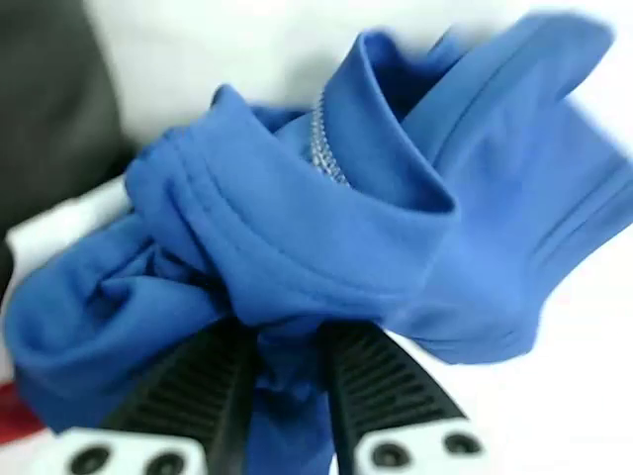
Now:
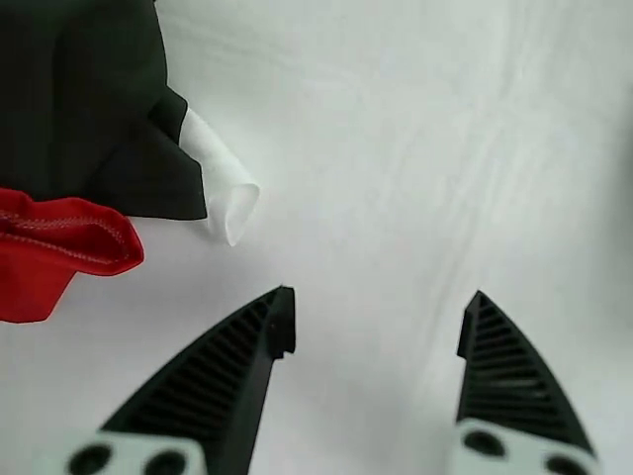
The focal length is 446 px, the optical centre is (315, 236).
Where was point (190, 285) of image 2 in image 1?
hidden
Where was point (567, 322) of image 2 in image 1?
out of view
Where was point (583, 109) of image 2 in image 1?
out of view
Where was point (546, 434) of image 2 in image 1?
on the gripper
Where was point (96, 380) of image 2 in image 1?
out of view
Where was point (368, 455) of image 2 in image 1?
out of view
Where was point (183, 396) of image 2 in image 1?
on the gripper
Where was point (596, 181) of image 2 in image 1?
out of view
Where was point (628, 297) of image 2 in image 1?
out of view
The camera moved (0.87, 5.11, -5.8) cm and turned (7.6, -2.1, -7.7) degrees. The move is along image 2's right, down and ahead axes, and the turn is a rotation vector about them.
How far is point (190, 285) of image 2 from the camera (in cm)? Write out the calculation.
Match in image 1: hidden, so can't triangulate
Estimated depth ≈ 24.5 cm
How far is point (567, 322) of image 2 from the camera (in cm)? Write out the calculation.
Match in image 1: out of view, so can't triangulate
Estimated depth ≈ 23.4 cm
